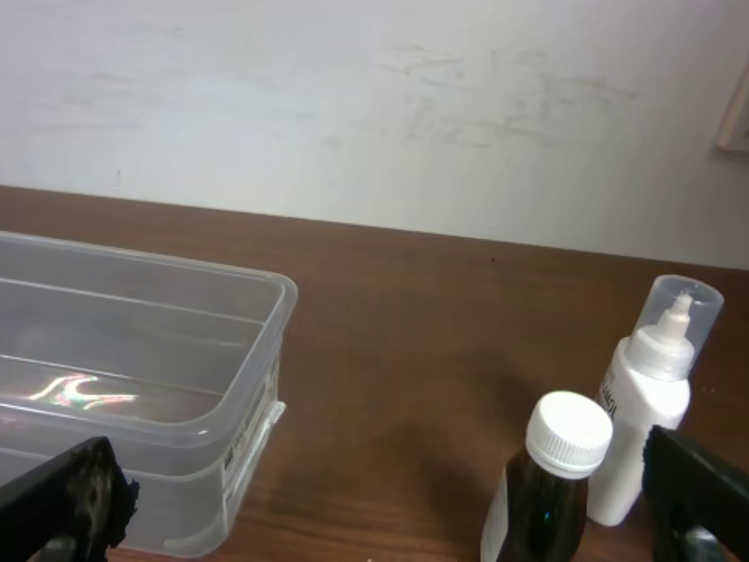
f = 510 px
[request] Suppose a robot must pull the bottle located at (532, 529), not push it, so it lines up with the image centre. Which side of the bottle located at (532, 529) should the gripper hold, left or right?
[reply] left
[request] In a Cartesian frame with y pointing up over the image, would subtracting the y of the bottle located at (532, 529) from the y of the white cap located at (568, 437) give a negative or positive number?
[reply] positive
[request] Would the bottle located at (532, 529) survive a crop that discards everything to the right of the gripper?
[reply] no
